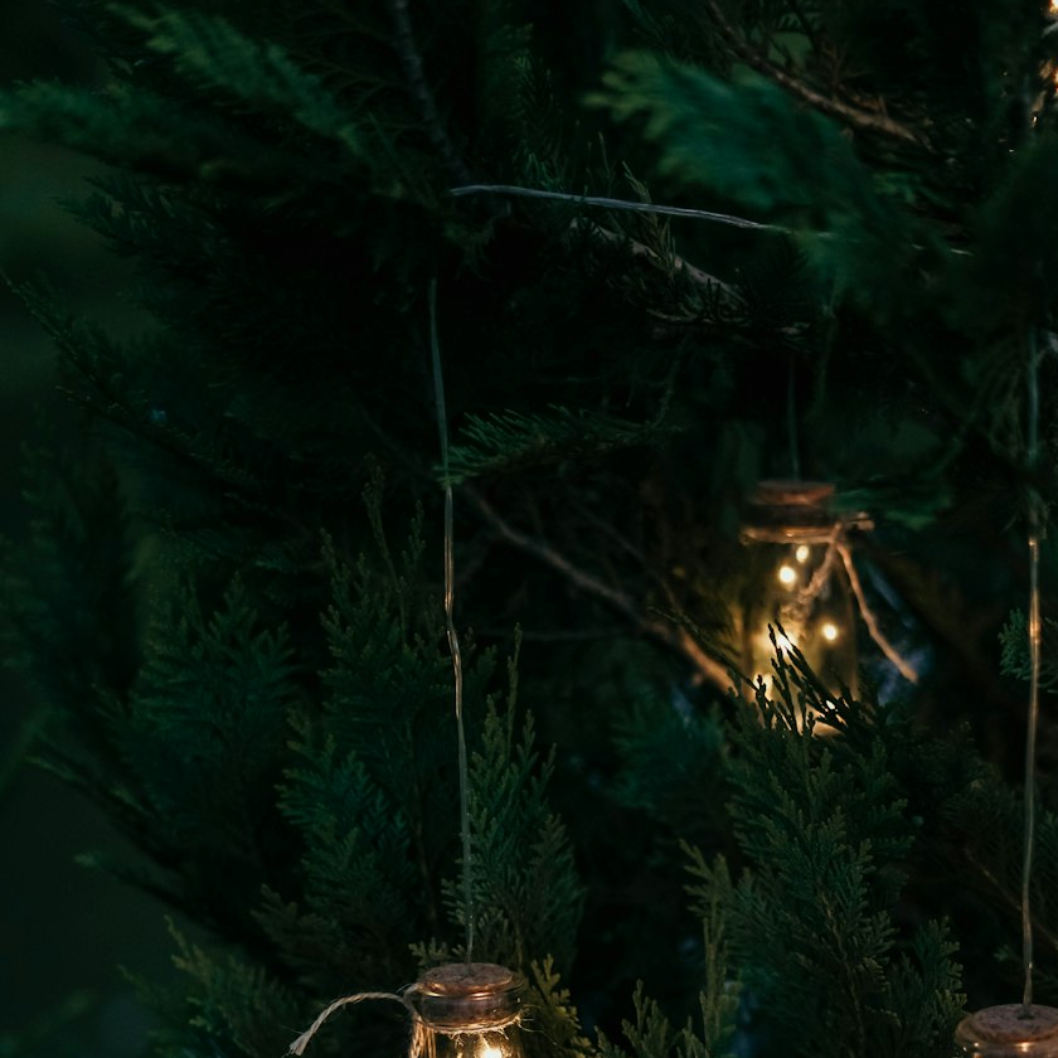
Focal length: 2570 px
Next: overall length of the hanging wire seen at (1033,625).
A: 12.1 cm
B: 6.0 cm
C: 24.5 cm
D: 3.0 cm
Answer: C
